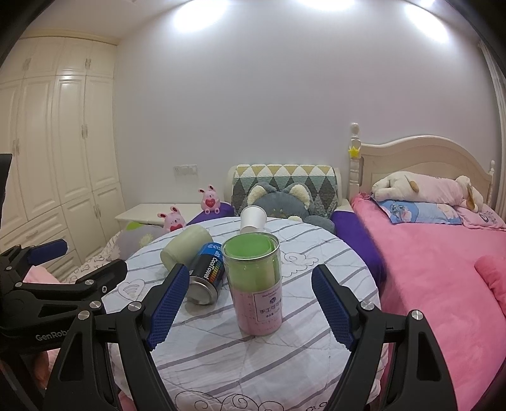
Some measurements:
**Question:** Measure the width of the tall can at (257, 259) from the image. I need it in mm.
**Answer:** 62 mm

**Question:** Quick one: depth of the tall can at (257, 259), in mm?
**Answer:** 192 mm

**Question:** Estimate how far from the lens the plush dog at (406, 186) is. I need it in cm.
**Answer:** 87.0 cm

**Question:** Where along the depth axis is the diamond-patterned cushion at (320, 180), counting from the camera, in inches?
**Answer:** 43.9 in

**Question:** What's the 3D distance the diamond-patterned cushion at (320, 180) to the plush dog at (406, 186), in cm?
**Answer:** 56.4 cm

